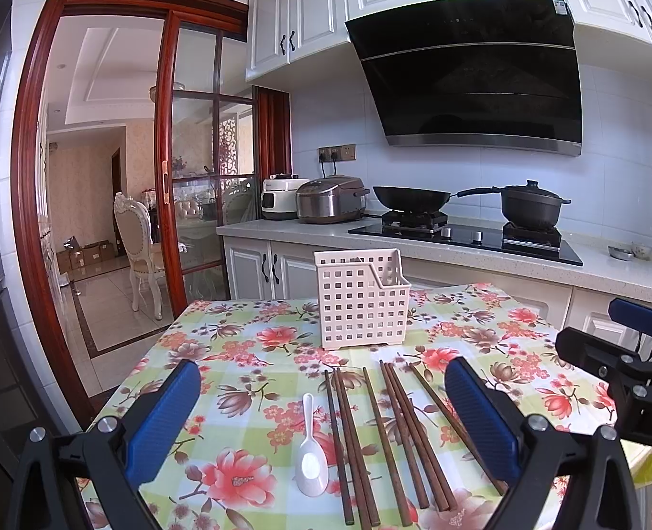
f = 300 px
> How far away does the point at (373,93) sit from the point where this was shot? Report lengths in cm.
114.8 cm
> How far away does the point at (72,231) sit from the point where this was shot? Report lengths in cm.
396.6 cm
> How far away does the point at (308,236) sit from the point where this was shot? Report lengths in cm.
108.0 cm
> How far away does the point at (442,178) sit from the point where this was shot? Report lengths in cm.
127.6 cm
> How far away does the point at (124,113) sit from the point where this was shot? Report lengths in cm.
346.8 cm
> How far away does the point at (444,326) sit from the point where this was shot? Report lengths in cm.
53.4 cm
